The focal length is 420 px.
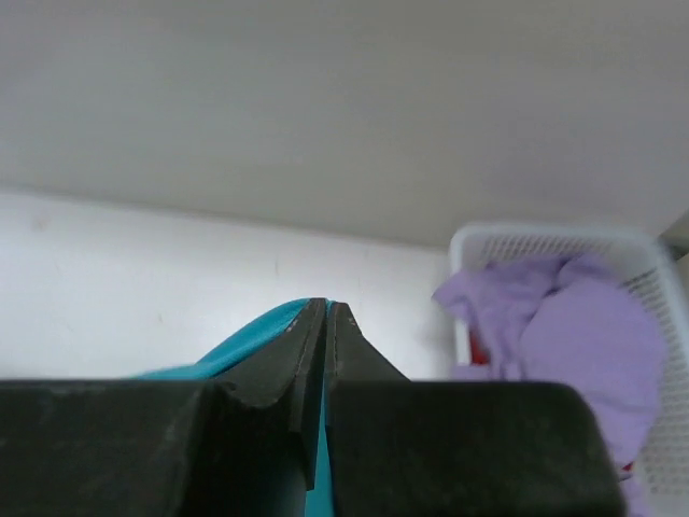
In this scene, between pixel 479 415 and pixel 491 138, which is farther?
pixel 491 138

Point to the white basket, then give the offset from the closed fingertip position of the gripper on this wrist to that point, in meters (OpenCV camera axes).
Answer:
(539, 236), offset (0.251, -0.052, 0.378)

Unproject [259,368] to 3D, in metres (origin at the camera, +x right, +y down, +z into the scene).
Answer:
(-0.017, 0.021, 0.085)

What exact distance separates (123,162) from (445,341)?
496 millimetres

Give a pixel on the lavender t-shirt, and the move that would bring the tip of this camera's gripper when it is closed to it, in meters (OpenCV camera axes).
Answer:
(570, 323), offset (0.263, 0.050, 0.328)

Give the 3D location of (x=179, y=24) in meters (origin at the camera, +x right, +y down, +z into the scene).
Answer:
(-0.148, -0.215, 0.373)

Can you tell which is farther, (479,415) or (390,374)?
(390,374)

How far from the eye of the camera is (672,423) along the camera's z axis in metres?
0.45

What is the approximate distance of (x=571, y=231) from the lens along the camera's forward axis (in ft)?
1.74

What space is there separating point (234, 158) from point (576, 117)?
14.89 inches

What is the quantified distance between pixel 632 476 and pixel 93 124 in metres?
0.73

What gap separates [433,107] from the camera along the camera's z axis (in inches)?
16.24

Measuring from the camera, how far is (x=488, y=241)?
1.765 feet

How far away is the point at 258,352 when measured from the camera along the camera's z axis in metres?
0.10

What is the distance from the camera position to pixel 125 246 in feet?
2.09

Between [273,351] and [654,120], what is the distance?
1.492 ft

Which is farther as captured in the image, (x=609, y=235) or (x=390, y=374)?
(x=609, y=235)

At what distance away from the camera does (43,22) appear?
0.39 m

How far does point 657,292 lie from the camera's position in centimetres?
50.1
